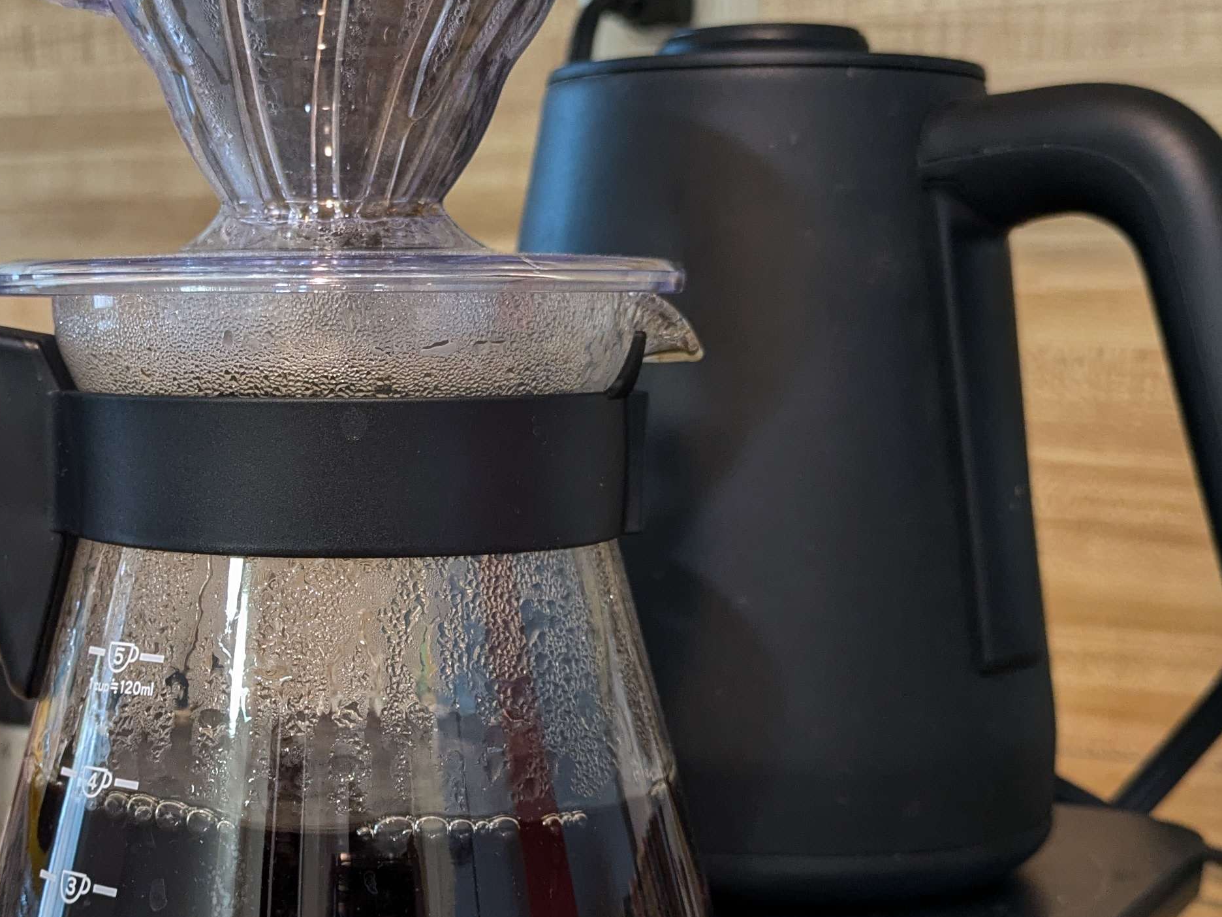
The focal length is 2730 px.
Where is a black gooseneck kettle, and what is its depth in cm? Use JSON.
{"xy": [901, 428], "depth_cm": 51.9}
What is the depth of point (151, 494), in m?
0.426
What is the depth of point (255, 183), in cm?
49.9
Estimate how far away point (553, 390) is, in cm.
43.3
